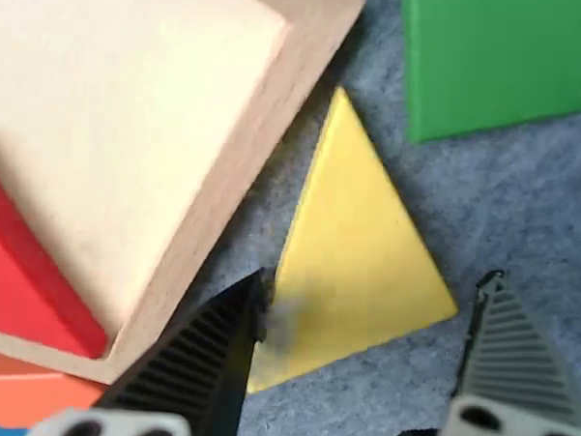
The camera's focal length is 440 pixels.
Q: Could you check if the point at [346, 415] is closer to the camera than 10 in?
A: yes
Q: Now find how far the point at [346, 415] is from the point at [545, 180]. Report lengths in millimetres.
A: 101
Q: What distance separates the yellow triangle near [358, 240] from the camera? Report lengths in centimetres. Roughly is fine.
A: 10
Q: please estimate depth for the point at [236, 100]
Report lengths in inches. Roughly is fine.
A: 3
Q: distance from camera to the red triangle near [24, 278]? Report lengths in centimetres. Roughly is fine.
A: 10
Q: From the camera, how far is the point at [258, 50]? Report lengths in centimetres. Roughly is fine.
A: 8
